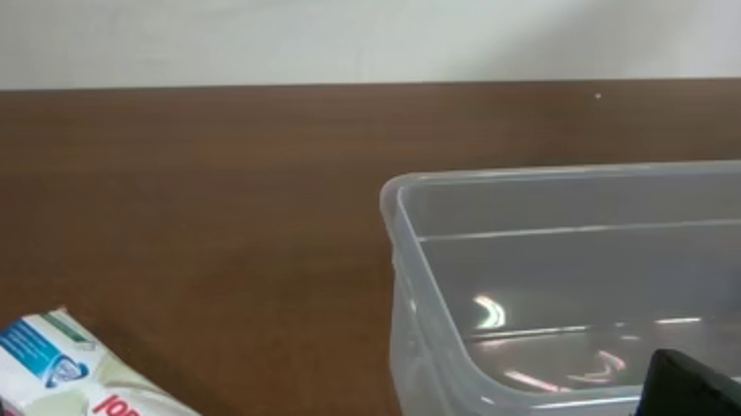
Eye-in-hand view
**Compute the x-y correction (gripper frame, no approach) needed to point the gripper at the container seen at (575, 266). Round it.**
Move 12 cm right and 12 cm down.

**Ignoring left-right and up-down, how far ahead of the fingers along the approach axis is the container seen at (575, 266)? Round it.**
20 cm in the pointing direction.

